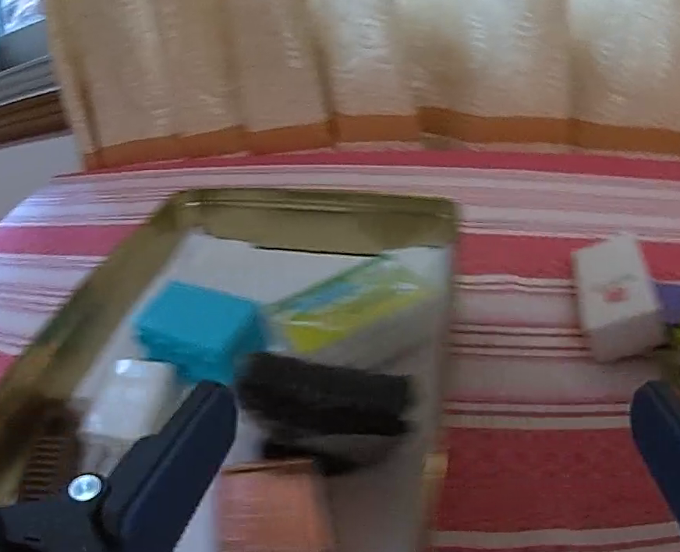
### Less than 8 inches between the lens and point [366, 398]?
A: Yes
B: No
A

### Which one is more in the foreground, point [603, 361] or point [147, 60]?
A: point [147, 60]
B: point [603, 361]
B

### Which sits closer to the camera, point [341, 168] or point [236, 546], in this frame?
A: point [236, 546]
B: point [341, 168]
A

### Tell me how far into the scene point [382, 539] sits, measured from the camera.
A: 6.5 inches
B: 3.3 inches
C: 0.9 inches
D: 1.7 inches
A

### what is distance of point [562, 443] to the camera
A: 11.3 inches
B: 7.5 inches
B

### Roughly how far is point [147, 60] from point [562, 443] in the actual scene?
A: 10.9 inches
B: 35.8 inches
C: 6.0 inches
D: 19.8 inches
D

